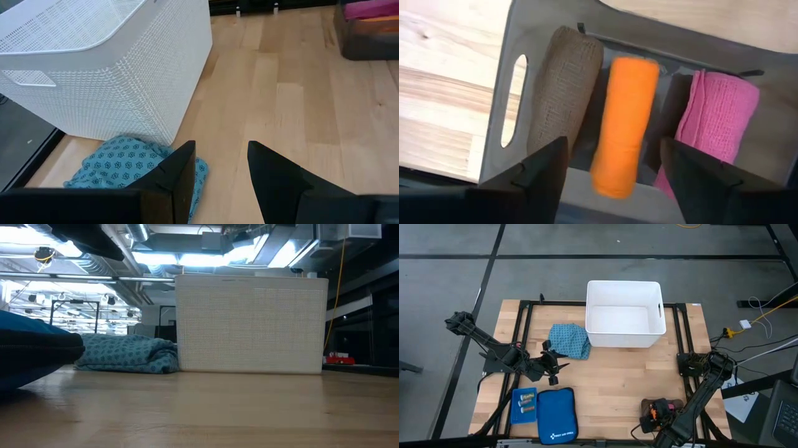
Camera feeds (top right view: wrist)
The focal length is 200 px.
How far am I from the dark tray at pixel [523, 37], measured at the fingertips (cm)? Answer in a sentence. The dark tray at pixel [523, 37] lies roughly 12.8 centimeters from the fingertips.
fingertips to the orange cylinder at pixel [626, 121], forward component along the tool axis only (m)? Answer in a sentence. The orange cylinder at pixel [626, 121] lies ahead of the gripper tips, along the gripper axis, by 0.007 meters.
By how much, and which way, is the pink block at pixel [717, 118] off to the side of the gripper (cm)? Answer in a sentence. The left/right gap between the gripper fingers and the pink block at pixel [717, 118] measures 7.1 centimeters to the right.
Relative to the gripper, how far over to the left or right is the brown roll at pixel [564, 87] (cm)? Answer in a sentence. The side offset from the fingertips to the brown roll at pixel [564, 87] works out to 3.2 centimeters to the left.
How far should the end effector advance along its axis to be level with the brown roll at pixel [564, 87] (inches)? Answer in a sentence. The along-axis distance from the fingertips to the brown roll at pixel [564, 87] works out to 1.4 inches.
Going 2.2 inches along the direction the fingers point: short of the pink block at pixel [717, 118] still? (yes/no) no
